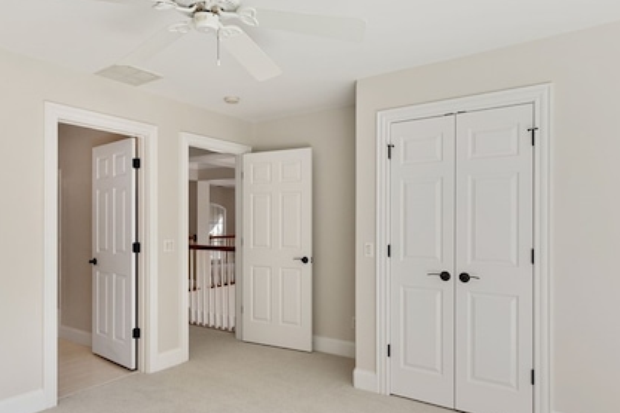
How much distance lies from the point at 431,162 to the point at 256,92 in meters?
1.64

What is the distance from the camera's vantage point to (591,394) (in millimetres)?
2840

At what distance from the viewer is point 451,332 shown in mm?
3301

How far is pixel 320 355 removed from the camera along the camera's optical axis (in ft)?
14.9

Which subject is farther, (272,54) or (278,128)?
(278,128)

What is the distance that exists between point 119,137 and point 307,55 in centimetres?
232

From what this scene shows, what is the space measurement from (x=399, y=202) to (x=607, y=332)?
1.50 m

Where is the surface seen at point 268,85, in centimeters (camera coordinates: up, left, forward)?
(100, 36, 389)

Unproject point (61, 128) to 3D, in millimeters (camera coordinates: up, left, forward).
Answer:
(880, 2811, 5073)

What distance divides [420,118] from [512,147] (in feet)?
2.18

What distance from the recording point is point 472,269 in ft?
10.6

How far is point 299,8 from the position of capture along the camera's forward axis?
2.52 metres

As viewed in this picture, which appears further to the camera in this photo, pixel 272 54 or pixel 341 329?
pixel 341 329

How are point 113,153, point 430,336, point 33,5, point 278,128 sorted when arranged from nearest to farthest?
1. point 33,5
2. point 430,336
3. point 113,153
4. point 278,128

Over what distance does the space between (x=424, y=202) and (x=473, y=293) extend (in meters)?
0.72

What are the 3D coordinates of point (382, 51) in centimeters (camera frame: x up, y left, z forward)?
(102, -47, 319)

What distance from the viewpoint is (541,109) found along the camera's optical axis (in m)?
3.08

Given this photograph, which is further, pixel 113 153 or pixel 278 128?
pixel 278 128

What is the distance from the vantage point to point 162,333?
4010 millimetres

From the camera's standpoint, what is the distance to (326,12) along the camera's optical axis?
2.56 meters

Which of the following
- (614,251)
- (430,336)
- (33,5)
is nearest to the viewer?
(33,5)

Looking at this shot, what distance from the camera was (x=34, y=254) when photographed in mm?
3041

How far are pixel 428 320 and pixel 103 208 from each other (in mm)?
3097
